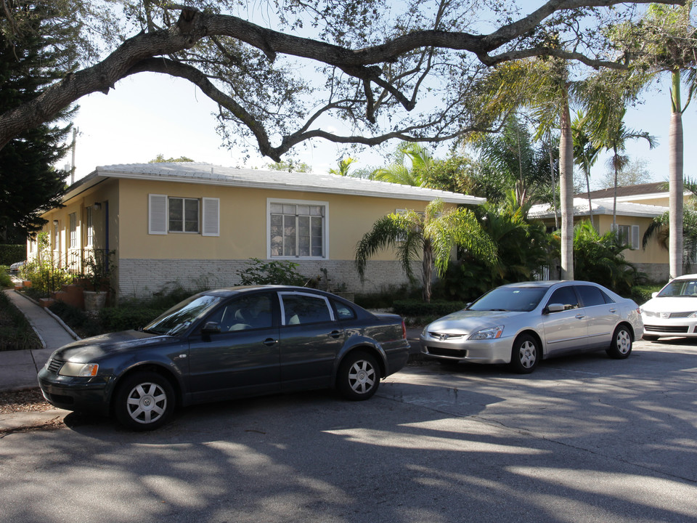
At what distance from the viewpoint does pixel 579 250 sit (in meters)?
21.4

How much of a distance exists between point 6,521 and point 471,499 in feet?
10.9

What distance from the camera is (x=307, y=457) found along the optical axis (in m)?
5.50

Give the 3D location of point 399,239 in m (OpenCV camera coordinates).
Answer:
(1.46, -0.63, 16.81)

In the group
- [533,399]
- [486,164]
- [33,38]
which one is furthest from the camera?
[486,164]

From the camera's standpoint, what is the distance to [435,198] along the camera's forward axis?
62.5ft

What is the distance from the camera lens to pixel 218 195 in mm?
16035

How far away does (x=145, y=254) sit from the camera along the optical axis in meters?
15.0

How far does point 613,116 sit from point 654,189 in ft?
81.6

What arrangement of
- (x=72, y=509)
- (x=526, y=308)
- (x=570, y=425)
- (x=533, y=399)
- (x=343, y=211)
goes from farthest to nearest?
(x=343, y=211) > (x=526, y=308) > (x=533, y=399) > (x=570, y=425) > (x=72, y=509)

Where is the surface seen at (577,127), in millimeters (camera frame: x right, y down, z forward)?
(8795, -5143, 22618)

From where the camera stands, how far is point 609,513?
4.16 m

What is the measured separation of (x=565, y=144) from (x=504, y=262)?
4054 millimetres

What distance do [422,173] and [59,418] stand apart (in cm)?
2466

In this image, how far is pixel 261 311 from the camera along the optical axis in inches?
288

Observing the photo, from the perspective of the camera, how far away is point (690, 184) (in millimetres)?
25418

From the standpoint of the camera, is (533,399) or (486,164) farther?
(486,164)

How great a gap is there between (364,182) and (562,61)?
23.8 feet

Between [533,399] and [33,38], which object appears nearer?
[533,399]

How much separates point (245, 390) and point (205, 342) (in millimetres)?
746

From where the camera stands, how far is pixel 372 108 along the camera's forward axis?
1342 cm

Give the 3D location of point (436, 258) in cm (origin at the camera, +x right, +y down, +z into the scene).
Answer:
(230, -9, 1539)

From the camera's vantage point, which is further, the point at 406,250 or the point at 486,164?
the point at 486,164
